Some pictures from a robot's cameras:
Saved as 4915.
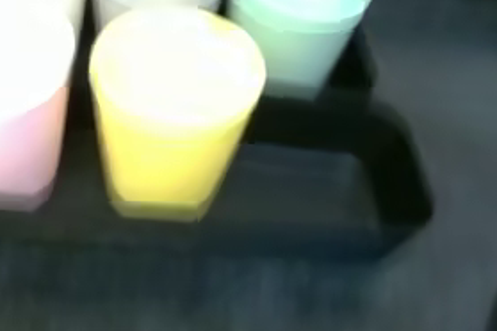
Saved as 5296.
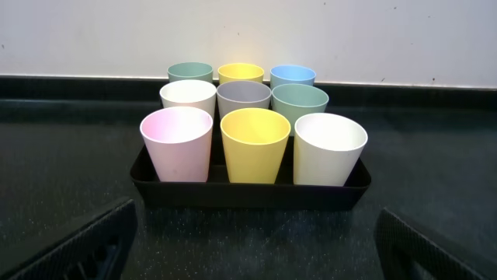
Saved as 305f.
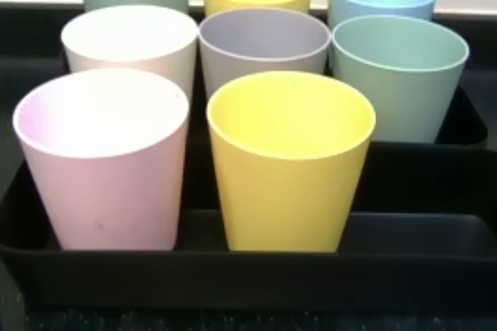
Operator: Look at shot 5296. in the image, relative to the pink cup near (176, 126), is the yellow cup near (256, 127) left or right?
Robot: Right
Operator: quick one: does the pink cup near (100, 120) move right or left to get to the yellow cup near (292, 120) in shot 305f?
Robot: Right
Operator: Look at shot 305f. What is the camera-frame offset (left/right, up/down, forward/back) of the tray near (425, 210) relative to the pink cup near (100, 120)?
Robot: Right by 171 mm / down by 48 mm / forward by 50 mm
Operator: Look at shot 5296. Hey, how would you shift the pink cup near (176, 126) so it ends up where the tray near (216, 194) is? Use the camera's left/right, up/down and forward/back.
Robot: Right by 49 mm / down by 73 mm / back by 24 mm
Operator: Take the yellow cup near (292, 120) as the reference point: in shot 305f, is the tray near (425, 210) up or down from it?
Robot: Down
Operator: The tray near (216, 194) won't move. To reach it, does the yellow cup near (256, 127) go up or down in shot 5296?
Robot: Down
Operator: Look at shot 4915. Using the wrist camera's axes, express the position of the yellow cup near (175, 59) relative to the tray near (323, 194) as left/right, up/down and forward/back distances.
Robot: Left by 82 mm / up by 70 mm / back by 51 mm
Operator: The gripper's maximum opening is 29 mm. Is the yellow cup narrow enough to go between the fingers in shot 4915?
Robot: No
